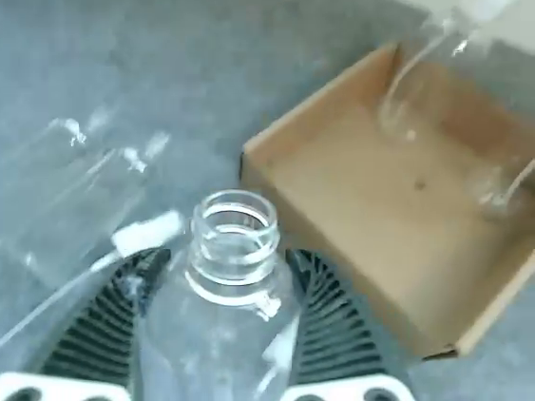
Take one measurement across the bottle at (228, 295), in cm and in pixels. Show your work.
True size ≈ 3.6 cm
Edges: (153, 295), (295, 295)
Size in the image = 295 - 153 = 142 px
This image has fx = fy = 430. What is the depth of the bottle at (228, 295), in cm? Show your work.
Distance from the camera = focal length × true size / size in the image = 430 × 3.6 / 142 = 10.9 cm
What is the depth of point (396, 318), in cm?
21.8
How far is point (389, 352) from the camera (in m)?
0.083
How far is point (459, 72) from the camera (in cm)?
29.1
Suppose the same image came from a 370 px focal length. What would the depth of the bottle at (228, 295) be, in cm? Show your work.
Distance from the camera = focal length × true size / size in the image = 370 × 3.6 / 142 = 9.4 cm
